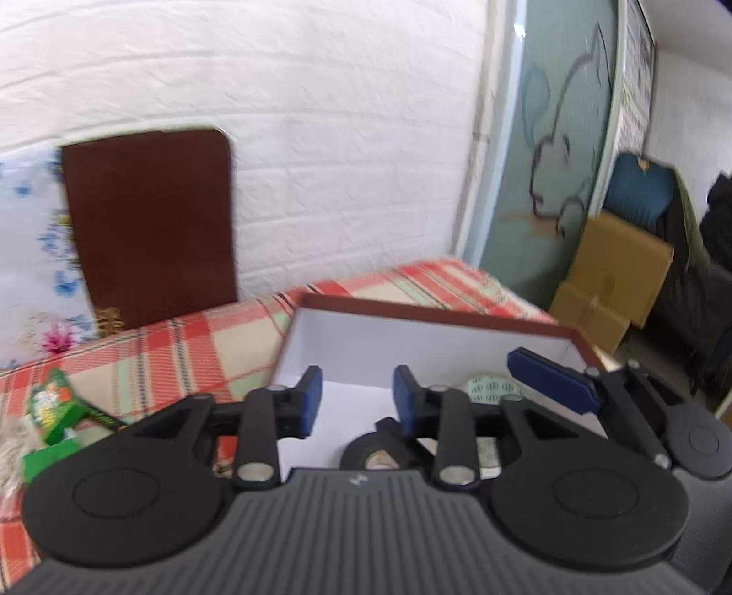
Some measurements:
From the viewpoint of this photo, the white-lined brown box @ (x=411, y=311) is 27.5 cm away.
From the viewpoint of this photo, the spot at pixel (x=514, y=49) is 48.5 cm away.
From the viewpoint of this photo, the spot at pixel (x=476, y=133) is 56.4 cm away.
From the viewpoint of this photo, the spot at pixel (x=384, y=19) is 36.0 cm away.
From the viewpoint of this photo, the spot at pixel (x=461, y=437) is 7.3 cm away.
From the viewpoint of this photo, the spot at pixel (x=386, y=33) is 37.3 cm away.
